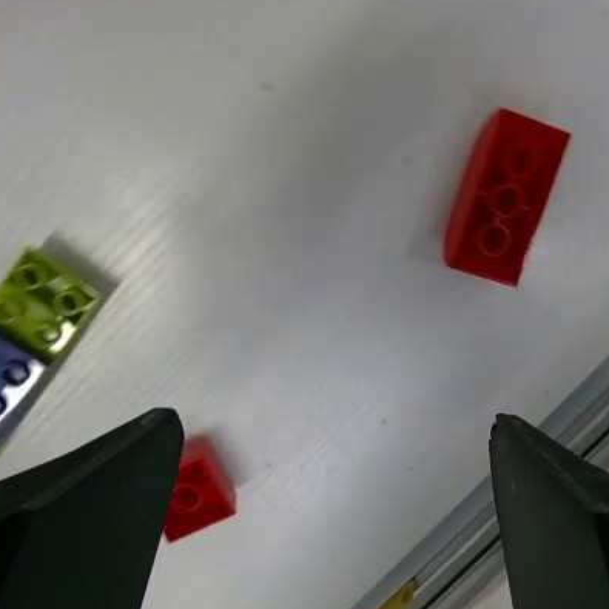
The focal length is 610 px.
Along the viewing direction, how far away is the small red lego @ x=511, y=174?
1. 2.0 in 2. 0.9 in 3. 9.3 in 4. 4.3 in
3. 9.3 in
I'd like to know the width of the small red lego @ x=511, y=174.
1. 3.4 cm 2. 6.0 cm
1. 3.4 cm
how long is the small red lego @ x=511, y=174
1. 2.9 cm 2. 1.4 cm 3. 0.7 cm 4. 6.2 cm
4. 6.2 cm
